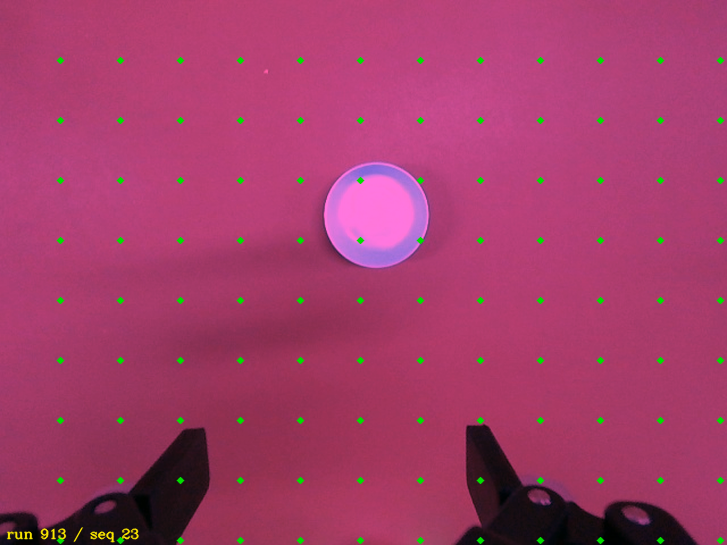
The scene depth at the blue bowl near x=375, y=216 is 0.539m.
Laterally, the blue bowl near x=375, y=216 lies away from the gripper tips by 0.026m to the right.
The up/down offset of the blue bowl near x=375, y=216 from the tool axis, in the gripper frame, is 0.086m up.
